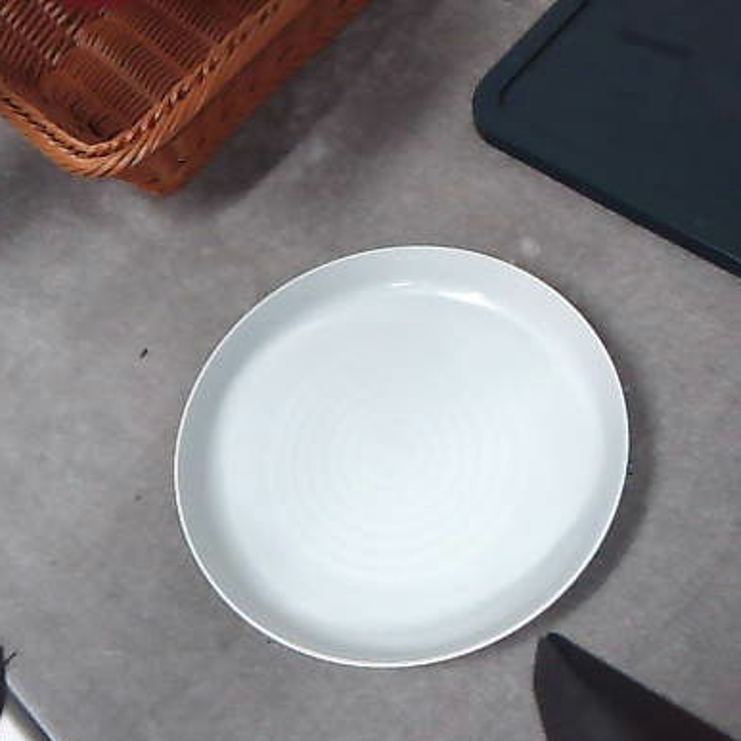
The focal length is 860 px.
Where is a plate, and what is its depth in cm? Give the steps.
Pixel: (403, 450)
Endpoints: (175, 456), (628, 456)
Apparent size = 628 - 175 = 453 px
True size: about 18.5 cm
Distance = focal length * true size / apparent size = 860 * 18.5 / 453 = 35.1 cm
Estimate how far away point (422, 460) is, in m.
0.362
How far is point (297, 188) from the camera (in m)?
0.442
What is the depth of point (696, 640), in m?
0.309
